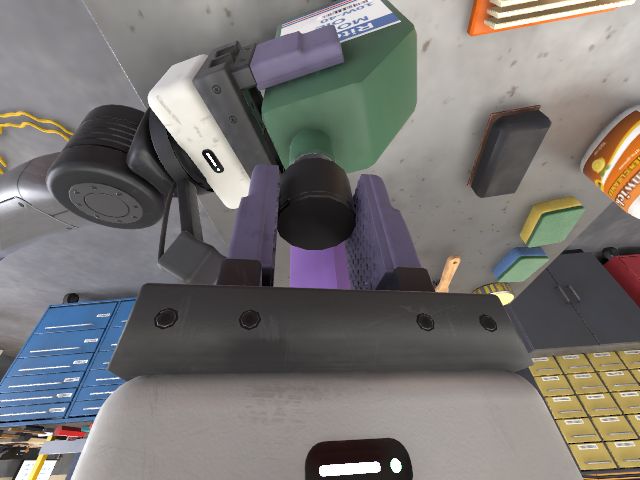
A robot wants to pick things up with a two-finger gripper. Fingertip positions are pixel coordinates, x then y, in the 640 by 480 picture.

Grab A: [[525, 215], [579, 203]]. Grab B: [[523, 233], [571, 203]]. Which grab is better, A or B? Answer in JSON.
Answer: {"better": "A", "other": "too_narrow"}

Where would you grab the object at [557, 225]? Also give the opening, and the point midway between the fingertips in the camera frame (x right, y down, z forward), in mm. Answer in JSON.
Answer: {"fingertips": [[524, 218], [581, 198]], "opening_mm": 86, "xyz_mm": [413, -55, 478]}

